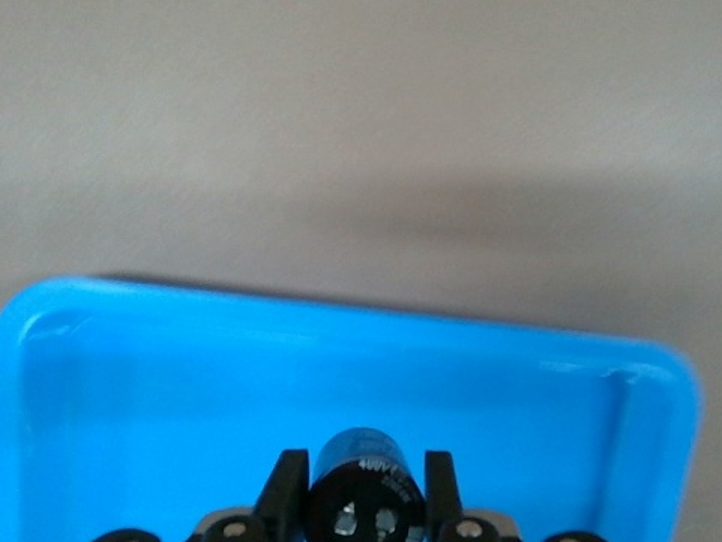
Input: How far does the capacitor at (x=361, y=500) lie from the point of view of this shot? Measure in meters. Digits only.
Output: 0.140
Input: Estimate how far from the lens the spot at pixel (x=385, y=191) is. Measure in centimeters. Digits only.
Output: 28.5
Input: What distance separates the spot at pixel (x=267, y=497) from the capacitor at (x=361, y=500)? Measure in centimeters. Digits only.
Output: 2.3
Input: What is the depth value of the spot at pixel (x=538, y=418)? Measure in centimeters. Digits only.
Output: 30.3
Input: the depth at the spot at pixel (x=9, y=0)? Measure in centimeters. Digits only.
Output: 26.9
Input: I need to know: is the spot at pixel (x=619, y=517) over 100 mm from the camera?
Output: Yes.
